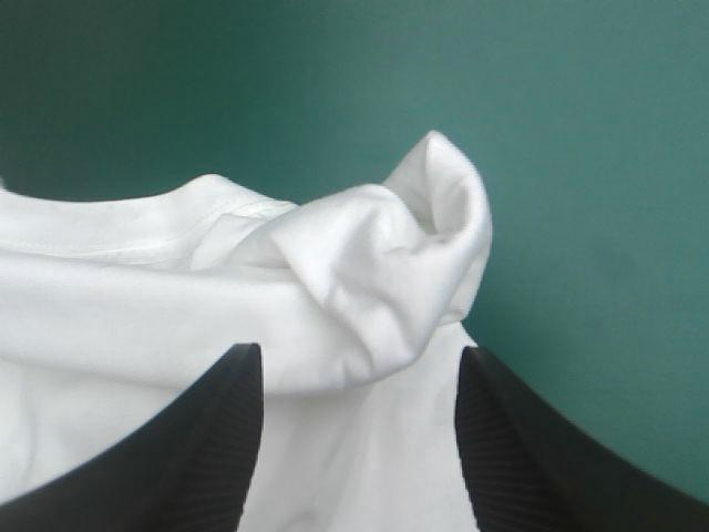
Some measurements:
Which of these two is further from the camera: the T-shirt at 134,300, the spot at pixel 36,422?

the spot at pixel 36,422

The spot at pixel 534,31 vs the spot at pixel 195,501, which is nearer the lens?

the spot at pixel 195,501

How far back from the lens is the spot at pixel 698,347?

18.9 cm

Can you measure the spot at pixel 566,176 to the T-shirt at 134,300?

14.9 cm

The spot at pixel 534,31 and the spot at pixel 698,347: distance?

12.3 cm

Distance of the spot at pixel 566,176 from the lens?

19.5 cm

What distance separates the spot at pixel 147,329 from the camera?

16.1 cm

